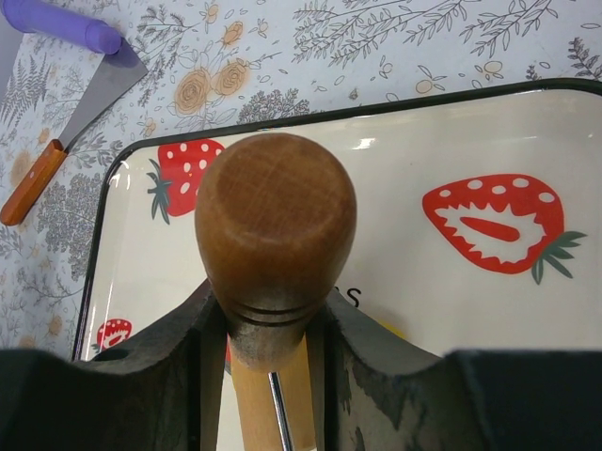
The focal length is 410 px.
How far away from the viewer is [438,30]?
233mm

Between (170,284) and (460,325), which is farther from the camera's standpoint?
(170,284)

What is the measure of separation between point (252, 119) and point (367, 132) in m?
0.090

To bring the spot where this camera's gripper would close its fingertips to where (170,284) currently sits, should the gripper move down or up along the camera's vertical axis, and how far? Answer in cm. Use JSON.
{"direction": "down", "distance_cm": 2.3}

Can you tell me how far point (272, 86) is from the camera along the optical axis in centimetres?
28.5

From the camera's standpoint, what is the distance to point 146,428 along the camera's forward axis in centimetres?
5.6

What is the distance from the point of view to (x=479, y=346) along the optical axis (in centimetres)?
19.0

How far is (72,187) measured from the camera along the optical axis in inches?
15.34

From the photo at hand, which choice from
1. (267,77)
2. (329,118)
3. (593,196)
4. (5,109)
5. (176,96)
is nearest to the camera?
(593,196)

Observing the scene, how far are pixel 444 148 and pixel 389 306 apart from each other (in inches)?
3.39

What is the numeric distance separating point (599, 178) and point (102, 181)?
0.334 meters

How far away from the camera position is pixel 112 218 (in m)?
0.335

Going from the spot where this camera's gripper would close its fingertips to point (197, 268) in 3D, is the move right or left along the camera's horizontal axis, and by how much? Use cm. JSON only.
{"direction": "left", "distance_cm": 6.1}

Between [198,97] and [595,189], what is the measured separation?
26.6 cm

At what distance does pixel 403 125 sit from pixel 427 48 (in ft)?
0.154

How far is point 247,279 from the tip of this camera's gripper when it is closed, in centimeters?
7.1

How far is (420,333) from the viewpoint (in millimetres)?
204

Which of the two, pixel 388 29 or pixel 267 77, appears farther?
pixel 267 77

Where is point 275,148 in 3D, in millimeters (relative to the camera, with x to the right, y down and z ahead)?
(-5, -15, 81)

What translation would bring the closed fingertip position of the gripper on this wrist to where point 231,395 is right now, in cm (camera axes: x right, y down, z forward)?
(-3.1, 8.6, 10.0)

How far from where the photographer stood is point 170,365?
68mm

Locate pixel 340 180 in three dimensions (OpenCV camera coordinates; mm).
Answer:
(8, -9, 80)

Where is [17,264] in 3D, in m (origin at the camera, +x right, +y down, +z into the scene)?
(-0.310, 0.043, 0.418)

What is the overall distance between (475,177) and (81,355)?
31.2 cm

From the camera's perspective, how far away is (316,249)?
77 millimetres

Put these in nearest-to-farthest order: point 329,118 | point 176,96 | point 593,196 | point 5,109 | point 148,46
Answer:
point 593,196
point 329,118
point 176,96
point 148,46
point 5,109

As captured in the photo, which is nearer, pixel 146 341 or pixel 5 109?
pixel 146 341
